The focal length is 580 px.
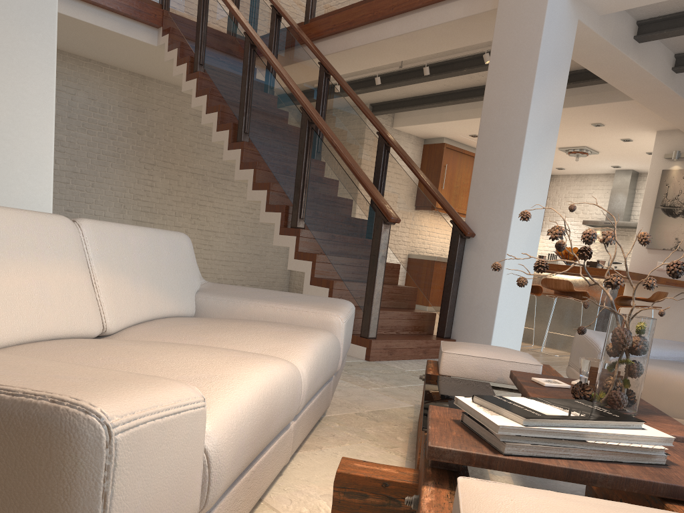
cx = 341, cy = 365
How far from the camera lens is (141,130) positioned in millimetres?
8190

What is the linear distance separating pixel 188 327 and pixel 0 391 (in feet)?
4.51

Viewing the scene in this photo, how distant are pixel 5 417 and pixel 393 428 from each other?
6.70 feet

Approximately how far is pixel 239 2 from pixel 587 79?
422cm

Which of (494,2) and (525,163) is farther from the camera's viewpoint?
(494,2)

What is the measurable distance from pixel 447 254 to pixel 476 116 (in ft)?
13.5

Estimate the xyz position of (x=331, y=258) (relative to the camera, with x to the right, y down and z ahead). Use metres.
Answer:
(-0.08, -0.85, 4.64)

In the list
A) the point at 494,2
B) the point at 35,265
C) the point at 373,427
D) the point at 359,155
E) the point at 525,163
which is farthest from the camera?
the point at 359,155

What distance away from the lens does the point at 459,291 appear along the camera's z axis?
16.0 feet

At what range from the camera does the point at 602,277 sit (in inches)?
239

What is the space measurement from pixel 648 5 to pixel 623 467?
5.19 meters

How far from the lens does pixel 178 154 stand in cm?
860

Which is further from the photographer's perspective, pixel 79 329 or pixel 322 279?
pixel 322 279

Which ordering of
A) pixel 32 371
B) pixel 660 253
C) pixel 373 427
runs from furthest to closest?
pixel 660 253 → pixel 373 427 → pixel 32 371

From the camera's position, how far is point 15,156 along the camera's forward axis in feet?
7.41

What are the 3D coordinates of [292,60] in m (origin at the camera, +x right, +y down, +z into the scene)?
(-0.55, -3.34, 6.39)

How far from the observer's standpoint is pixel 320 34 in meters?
6.35

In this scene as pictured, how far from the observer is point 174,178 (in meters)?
8.64

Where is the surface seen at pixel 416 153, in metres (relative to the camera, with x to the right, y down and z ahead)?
(1.23, -3.51, 9.64)

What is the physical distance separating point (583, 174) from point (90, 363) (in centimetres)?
1164

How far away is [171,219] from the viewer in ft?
28.7

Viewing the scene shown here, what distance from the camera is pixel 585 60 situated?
5314 millimetres

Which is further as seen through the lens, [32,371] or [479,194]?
[479,194]
